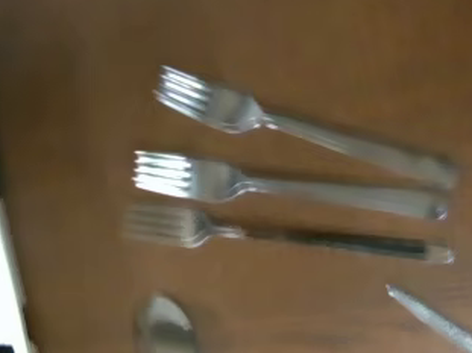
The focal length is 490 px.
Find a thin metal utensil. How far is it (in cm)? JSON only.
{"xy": [170, 224], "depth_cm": 32.3}
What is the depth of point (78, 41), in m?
0.348
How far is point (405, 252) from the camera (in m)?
0.297
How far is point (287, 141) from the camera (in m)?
0.316
